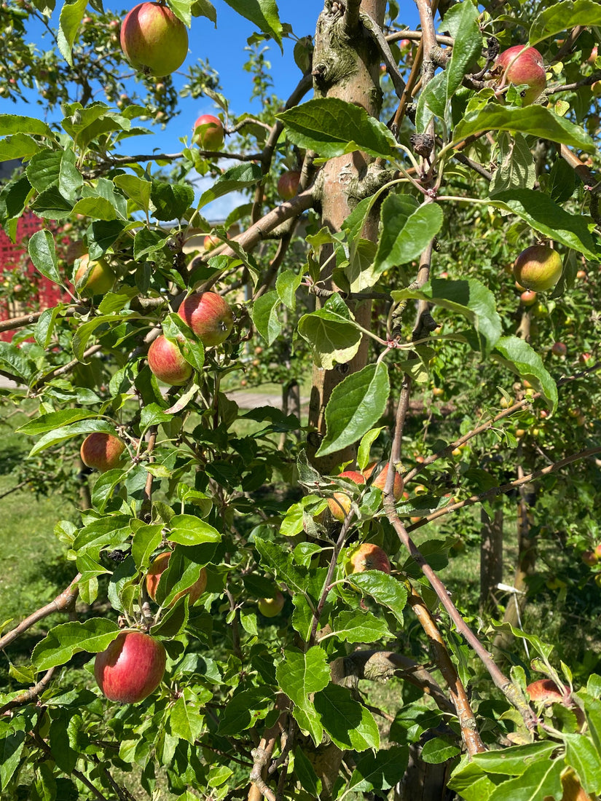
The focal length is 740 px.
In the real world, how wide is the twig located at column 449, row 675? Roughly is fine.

15 mm.

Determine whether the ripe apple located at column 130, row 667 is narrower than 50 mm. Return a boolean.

False

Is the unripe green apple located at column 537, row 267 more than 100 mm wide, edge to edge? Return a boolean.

False

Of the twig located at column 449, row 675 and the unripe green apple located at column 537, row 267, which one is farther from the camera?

The unripe green apple.

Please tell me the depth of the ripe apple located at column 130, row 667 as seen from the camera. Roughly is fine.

756 mm.

